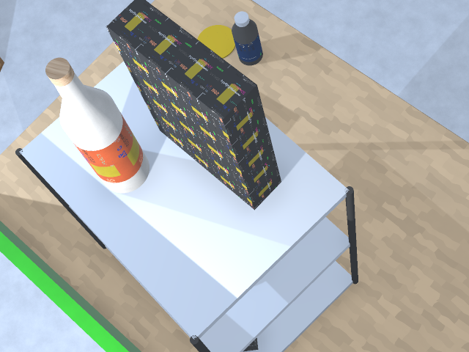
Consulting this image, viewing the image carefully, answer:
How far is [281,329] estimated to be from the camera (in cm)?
158.8

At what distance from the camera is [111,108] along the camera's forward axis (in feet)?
3.568

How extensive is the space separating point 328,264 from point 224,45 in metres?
0.675

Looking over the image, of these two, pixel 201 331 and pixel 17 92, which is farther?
pixel 17 92

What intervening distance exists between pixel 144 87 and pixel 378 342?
0.729 m

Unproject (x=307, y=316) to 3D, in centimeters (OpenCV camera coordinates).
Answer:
(13.9, 26.8, 159.1)

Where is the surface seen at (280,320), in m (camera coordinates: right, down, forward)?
(0.088, 0.276, 1.596)

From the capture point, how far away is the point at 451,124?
265.5cm

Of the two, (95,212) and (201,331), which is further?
(95,212)

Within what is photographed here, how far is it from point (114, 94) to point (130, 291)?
0.507 metres

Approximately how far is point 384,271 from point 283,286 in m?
0.308

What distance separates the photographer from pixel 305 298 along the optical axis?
160.5 cm

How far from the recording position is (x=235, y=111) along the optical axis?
0.961m

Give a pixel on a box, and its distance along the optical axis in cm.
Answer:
(198, 100), 96.2 cm

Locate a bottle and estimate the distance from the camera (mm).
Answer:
[247,39], 1753 mm

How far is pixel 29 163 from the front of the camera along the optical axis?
4.382 feet

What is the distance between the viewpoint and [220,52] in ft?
6.124

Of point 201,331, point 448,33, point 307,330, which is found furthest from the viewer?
point 448,33

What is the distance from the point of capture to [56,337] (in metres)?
2.570
